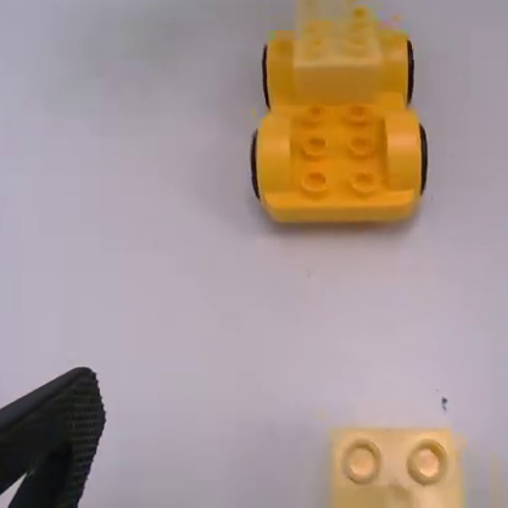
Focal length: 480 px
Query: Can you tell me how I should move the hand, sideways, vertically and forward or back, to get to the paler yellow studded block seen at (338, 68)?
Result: right 0.4 cm; up 4.6 cm; forward 10.7 cm
